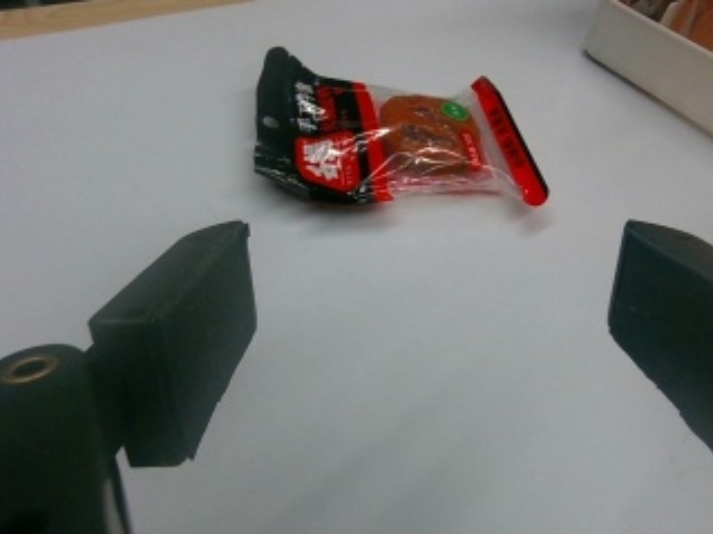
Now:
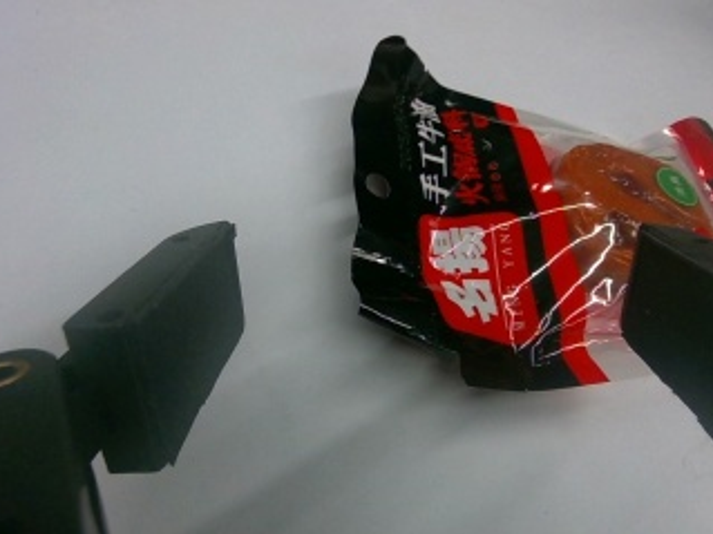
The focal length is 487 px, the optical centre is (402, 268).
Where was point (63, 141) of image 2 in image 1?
[100, 121]
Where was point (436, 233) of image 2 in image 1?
[306, 146]
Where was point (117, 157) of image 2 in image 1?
[130, 126]
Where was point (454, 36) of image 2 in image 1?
[335, 50]
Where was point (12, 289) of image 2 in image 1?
[84, 183]
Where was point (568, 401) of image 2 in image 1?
[385, 223]
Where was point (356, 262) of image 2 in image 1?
[256, 155]
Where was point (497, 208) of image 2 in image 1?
[342, 131]
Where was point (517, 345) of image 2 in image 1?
[347, 191]
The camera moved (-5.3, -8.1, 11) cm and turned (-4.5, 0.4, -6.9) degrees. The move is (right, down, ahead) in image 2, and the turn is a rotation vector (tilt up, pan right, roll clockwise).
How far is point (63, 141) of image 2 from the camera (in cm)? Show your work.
Match in image 1: (100, 121)
Lens distortion: small
With the camera's turn undone = (100, 121) rotated by (4.5, -0.4, 6.9) degrees = (109, 40)
Disparity in y = 40 - 141 = -101 px
Pixels from centre = 40 - 268 = -228 px
Depth = (focal length · move down - pixels from centre · move ahead) / disparity = (487 · (-8.1) - (-228) · 11) / (-101) = (-3944.7 - (-2508)) / (-101) = -1436.7 / (-101) = 14.2 cm
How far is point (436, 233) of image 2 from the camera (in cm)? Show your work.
Match in image 1: (306, 146)
Lens distortion: small
With the camera's turn undone = (306, 146) rotated by (4.5, -0.4, 6.9) degrees = (318, 93)
Disparity in y = 93 - 233 = -140 px
Pixels from centre = 93 - 268 = -175 px
Depth = (focal length · move down - pixels from centre · move ahead) / disparity = (487 · (-8.1) - (-175) · 11) / (-140) = (-3944.7 - (-1925)) / (-140) = -2019.7 / (-140) = 14.4 cm
